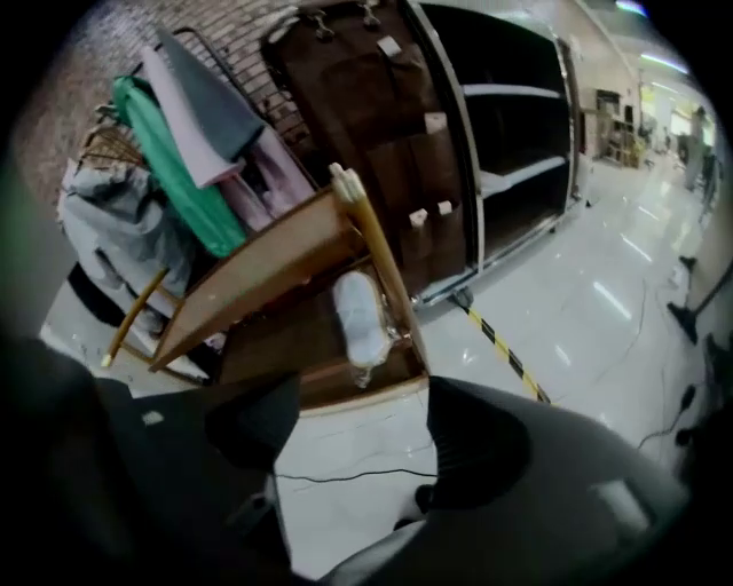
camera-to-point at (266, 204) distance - 444 mm
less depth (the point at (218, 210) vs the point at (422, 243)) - the point at (218, 210)
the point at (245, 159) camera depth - 310 mm
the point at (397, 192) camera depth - 385 mm
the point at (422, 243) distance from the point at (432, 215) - 85 mm
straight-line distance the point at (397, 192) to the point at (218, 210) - 444 mm
